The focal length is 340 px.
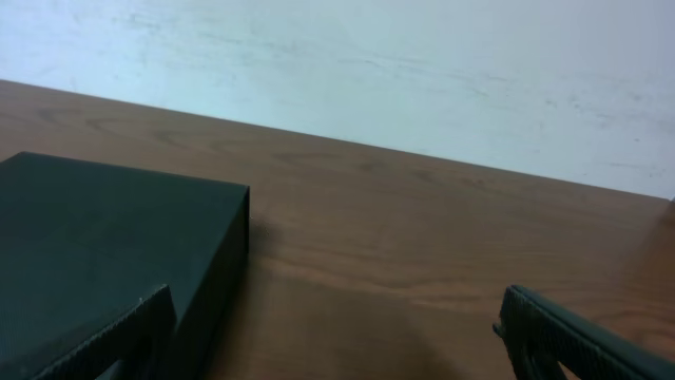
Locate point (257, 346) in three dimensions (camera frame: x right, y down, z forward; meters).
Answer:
(-0.059, 0.122, 0.263)

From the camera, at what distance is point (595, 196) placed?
0.572 m

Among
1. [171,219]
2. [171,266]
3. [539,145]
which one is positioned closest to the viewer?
[171,266]

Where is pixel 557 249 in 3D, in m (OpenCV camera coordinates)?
(0.280, 0.077, 0.427)

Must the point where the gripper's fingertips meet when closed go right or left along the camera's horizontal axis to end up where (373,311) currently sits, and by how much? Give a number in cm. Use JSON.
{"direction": "right", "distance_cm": 3.6}

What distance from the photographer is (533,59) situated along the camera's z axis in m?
0.514

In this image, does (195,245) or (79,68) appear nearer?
(195,245)

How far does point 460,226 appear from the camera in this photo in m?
0.442

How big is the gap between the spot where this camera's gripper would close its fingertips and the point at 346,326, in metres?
0.212

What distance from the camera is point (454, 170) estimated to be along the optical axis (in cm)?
57.8

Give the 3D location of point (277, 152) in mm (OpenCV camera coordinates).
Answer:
(-89, -57, 542)

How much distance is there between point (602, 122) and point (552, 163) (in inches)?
3.68

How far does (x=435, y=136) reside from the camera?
59.1 cm

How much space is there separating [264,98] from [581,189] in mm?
572

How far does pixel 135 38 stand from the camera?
0.564 m

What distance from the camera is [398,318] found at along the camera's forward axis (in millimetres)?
304

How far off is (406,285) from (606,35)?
47.6cm

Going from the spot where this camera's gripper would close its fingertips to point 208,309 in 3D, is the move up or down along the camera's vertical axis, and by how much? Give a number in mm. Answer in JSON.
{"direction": "down", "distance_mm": 47}

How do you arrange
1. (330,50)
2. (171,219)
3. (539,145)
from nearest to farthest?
(171,219)
(330,50)
(539,145)

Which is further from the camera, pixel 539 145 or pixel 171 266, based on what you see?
pixel 539 145

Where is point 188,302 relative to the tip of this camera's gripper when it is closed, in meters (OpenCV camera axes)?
(-0.083, 0.030, 0.099)

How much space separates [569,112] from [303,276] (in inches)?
19.94

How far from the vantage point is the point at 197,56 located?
56.7cm

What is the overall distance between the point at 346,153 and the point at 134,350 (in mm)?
508

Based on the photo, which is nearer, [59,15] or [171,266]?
[171,266]

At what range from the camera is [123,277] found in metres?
0.201

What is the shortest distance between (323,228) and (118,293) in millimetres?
234
